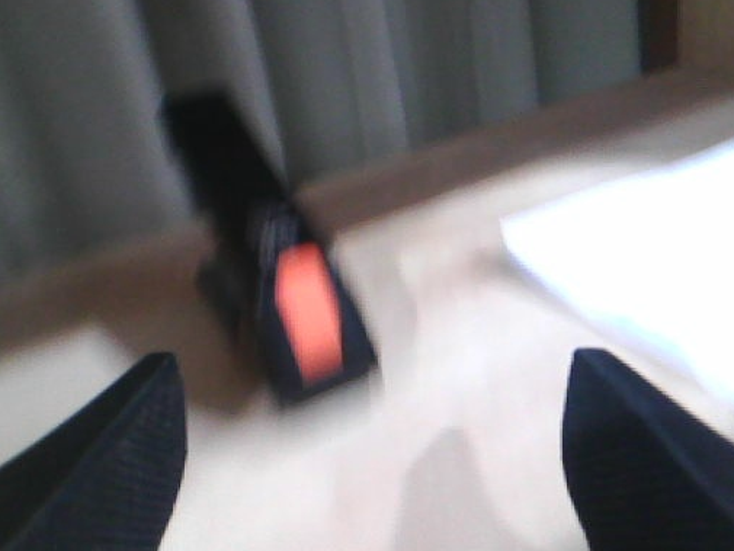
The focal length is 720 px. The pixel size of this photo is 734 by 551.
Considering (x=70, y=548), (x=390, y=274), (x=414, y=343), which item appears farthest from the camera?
(x=390, y=274)

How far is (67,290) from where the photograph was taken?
1.382ft

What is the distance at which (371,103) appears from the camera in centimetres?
50.2

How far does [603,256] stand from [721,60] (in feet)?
0.998

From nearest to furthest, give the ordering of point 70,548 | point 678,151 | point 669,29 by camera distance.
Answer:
point 70,548
point 678,151
point 669,29

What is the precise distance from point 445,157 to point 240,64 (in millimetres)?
150

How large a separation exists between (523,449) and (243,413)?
0.351 feet

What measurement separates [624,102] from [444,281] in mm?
272

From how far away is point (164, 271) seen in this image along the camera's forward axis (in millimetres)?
417

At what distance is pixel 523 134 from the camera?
49.6 centimetres

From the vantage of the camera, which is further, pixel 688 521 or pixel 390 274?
pixel 390 274

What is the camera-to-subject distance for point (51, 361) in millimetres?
343

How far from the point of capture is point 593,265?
12.93 inches

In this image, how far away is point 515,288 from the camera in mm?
324

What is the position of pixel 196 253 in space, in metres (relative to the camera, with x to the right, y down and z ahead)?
(-0.102, -0.013, 0.432)

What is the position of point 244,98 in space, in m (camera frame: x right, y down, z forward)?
(-0.084, -0.122, 0.486)

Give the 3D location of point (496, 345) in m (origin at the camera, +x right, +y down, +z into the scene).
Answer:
(0.052, 0.028, 0.289)

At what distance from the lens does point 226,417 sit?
279 mm

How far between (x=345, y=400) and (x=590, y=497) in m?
0.160

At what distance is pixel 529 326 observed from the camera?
29.7cm

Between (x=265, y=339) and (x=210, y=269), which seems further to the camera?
(x=210, y=269)

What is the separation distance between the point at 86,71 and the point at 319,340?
0.276 m

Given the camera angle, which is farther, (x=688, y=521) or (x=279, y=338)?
(x=279, y=338)
